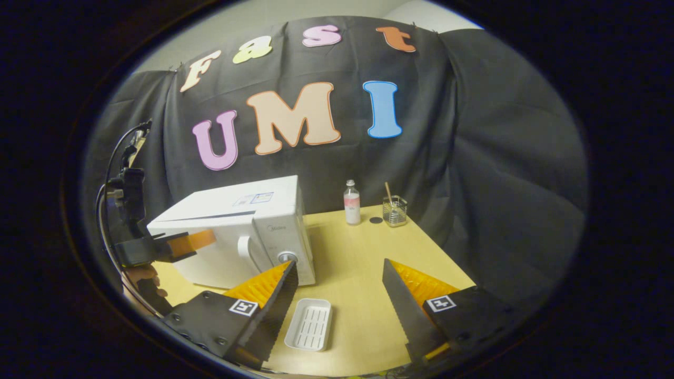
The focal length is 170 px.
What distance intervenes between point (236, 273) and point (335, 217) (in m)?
0.494

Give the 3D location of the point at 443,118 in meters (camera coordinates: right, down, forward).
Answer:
(0.521, -0.415, 0.626)

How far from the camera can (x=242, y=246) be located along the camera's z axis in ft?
0.847

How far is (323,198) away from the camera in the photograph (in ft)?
2.449

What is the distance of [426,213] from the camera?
827mm

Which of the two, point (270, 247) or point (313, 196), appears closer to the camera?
point (270, 247)

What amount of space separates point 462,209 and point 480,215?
0.127 metres

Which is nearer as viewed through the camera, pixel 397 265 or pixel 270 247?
pixel 397 265

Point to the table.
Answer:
(358, 253)

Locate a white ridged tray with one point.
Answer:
[309, 325]

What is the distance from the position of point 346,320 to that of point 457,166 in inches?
34.14

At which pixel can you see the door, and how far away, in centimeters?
(221,258), 28.3 centimeters

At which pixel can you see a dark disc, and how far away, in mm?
(376, 219), 675 mm

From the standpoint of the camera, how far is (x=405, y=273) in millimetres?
105

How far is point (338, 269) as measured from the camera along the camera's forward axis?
431mm

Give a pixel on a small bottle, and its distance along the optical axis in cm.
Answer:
(352,202), 62.1 cm

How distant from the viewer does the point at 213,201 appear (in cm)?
35.5

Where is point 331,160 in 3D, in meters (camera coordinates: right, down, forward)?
(-0.022, -0.153, 0.687)

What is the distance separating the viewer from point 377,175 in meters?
0.728

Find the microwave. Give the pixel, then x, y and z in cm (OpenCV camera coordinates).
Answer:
[263, 202], at (-15.4, 2.1, 32.9)

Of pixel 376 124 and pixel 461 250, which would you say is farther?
pixel 461 250

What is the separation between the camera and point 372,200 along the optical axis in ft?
2.529

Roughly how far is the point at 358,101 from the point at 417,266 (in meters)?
0.699
